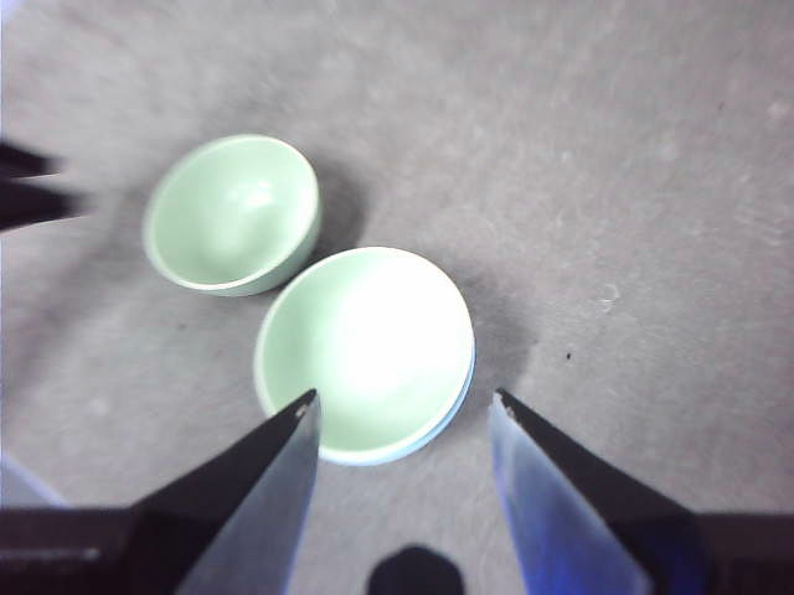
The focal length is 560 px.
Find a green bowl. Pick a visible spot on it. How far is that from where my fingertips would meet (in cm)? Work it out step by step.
Where the fingertips would meet: at (406, 403), depth ≈ 13.4 cm
Green bowl: at (232, 216), depth ≈ 47.3 cm
Forward = object depth - fingertip depth = 47.3 - 13.4 = 33.9 cm
Right of the fingertips ≈ -14.7 cm
Down from the fingertips ≈ -9.3 cm
Distance = √(forward² + right² + down²) = √(33.9² + (-14.7)² + (-9.3)²) = 38.1 cm
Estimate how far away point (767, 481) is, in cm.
32.8
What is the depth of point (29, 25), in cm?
68.0
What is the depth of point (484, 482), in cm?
36.1
